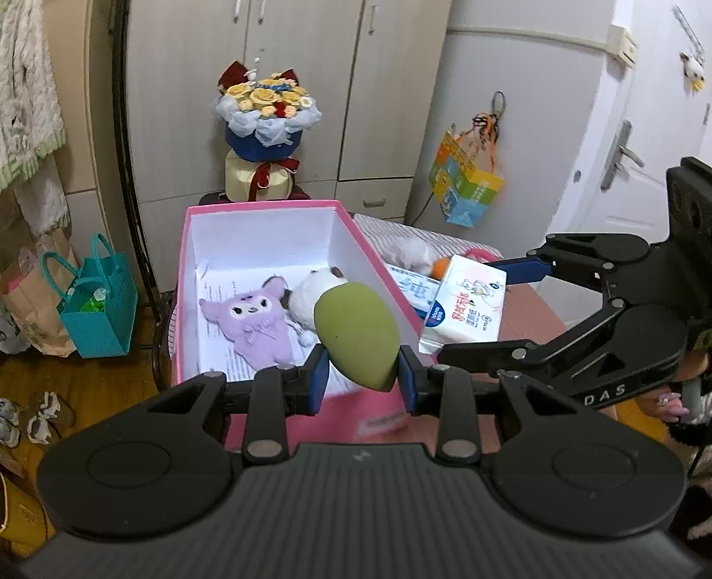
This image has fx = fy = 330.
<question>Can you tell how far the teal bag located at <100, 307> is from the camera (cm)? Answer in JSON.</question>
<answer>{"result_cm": 70.4}</answer>
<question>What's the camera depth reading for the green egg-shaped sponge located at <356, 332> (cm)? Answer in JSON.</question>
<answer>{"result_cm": 13.9}</answer>
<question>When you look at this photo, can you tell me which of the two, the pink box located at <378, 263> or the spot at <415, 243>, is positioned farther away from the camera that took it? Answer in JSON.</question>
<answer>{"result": "spot at <415, 243>"}</answer>
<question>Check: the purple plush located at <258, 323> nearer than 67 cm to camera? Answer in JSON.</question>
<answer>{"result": true}</answer>
